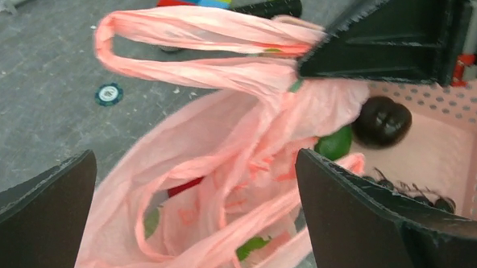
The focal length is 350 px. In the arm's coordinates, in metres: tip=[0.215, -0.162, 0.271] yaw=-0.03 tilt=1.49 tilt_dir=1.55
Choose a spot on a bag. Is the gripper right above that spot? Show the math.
Bag: pixel (221, 247)
Where the gripper would land: (208, 232)
Error right in the image ≈ 0.009 m
Error up in the image ≈ -0.011 m
Image right, in the arm's axes = (cos(yaw), sin(yaw)) = (cos(-0.03), sin(-0.03)) = (1.000, -0.030)
Image up, in the arm's axes = (-sin(yaw), cos(yaw)) = (0.030, 1.000)
Move = error right · image right + error up · image up = 0.009 · (1.000, -0.030) + (-0.011) · (0.030, 1.000) = (0.009, -0.011) m
New position = tip + move = (0.215, -0.162) + (0.009, -0.011) = (0.224, -0.173) m
Distance to move = √(0.009² + (-0.011)²) = 0.014 m
Lined up (within 0.02 m)? 0.014 < 0.02, so yes
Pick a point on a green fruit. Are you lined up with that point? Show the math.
Green fruit: pixel (333, 146)
Where the gripper would land: (208, 232)
Error right in the image ≈ 0.132 m
Error up in the image ≈ 0.117 m
Image right, in the arm's axes = (cos(yaw), sin(yaw)) = (cos(-0.03), sin(-0.03)) = (1.000, -0.030)
Image up, in the arm's axes = (-sin(yaw), cos(yaw)) = (0.030, 1.000)
Move = error right · image right + error up · image up = 0.132 · (1.000, -0.030) + 0.117 · (0.030, 1.000) = (0.136, 0.113) m
New position = tip + move = (0.215, -0.162) + (0.136, 0.113) = (0.351, -0.049) m
Distance to move = √(0.136² + 0.113²) = 0.177 m
Lined up (within 0.02 m)? 0.177 ≥ 0.02, so no
